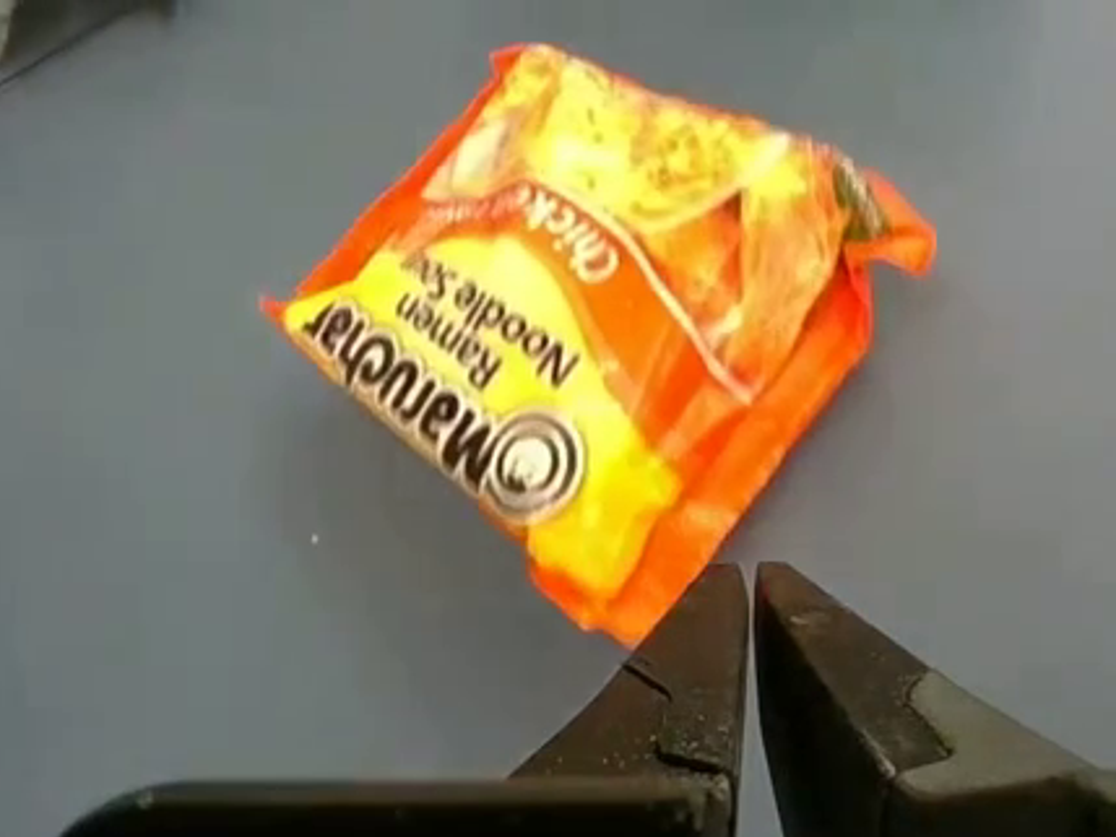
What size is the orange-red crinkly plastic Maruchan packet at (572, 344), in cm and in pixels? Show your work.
Real span ≈ 10.1 cm
Edges: (450, 476), (771, 129)
Span in pixels = sqrt((771 - 450)^2 + (476 - 129)^2) = 473 px
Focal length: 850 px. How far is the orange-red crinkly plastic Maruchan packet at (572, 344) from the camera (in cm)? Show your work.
Distance from the camera = focal length * real span / span in pixels = 850 * 10.1 / 473 = 18.2 cm
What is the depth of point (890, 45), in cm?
23.4
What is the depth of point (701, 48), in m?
0.259
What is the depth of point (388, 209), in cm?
22.5
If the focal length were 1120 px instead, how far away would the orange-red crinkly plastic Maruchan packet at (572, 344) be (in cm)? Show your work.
Distance from the camera = focal length * real span / span in pixels = 1120 * 10.1 / 473 = 23.9 cm
